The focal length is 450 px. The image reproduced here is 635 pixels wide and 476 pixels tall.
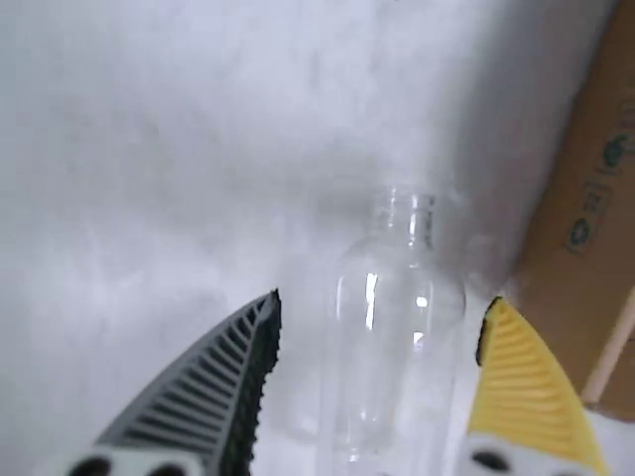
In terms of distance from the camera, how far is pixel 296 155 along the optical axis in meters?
0.146

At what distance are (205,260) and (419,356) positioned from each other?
8.4 cm

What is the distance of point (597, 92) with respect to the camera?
0.128 m

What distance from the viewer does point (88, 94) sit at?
0.142 metres

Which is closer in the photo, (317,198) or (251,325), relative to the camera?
(251,325)

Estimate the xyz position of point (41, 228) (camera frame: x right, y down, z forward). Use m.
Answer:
(-0.096, -0.003, 0.153)

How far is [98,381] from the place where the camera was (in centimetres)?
16.8

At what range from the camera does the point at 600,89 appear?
4.99 inches

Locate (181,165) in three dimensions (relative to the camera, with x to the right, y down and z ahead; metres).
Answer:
(-0.047, -0.024, 0.148)

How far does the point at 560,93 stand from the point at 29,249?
0.182m

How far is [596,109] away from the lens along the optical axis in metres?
0.127

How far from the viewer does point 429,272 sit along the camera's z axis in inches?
6.12

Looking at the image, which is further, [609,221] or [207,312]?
[207,312]

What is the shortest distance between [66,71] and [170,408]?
113 millimetres

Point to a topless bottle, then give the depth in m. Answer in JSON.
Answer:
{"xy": [392, 342], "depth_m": 0.162}

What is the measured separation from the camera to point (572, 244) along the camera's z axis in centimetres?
12.4

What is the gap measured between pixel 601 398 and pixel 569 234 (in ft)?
0.144
